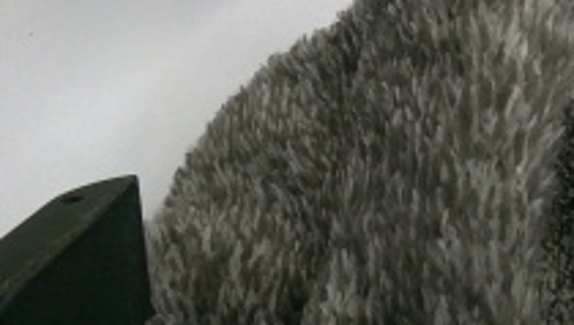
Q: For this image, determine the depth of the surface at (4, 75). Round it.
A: 19 centimeters, roughly.
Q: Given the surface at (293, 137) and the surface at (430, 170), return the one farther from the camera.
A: The surface at (293, 137) sits farther back.
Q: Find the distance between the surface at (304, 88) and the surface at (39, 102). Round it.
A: ~9 centimeters
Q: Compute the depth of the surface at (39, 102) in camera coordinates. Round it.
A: Roughly 18 centimeters from the viewpoint.
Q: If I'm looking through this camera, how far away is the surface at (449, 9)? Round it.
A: Roughly 10 centimeters.
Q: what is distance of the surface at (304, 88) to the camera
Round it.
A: About 14 centimeters.
